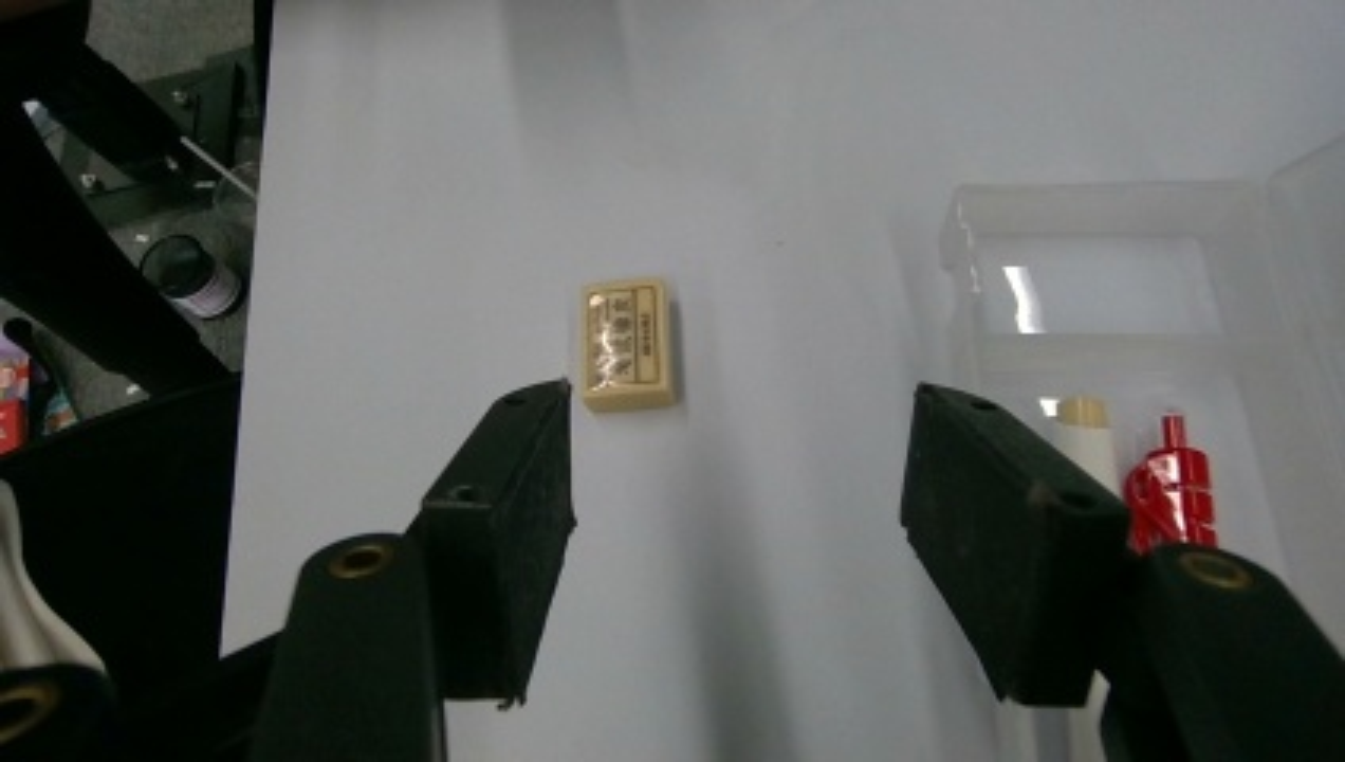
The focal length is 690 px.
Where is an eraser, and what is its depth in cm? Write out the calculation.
Location: (629, 344)
Edge pixels: (628, 280), (628, 407)
Span in the image = 407 - 280 = 127 px
Physical span ≈ 3.4 cm
Distance from the camera = focal length * physical span / span in the image = 690 * 3.4 / 127 = 18.5 cm
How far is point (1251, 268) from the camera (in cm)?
17.6
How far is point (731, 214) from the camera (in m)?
0.20
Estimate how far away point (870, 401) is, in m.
0.18
